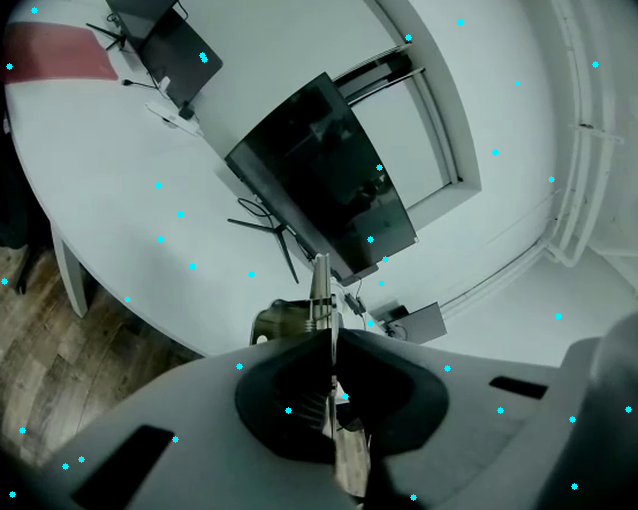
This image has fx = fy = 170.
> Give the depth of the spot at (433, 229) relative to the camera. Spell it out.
Eight hundred seventy-eight millimetres
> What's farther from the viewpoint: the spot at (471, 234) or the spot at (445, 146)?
The spot at (471, 234)
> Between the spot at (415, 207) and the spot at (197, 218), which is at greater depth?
The spot at (415, 207)
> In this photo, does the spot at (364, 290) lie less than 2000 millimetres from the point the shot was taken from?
Yep
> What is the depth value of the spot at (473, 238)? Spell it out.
Nine hundred forty-three millimetres
